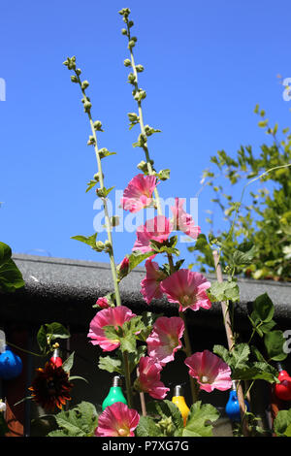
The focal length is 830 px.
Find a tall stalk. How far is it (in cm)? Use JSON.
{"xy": [148, 160], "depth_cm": 172.0}
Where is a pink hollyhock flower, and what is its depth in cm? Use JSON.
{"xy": [186, 289], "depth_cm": 156.0}
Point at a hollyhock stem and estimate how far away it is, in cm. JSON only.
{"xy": [109, 238], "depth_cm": 162.8}
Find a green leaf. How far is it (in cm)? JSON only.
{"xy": [77, 421], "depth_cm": 156.6}
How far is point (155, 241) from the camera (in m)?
1.573
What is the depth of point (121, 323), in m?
1.559
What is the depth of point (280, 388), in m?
2.475
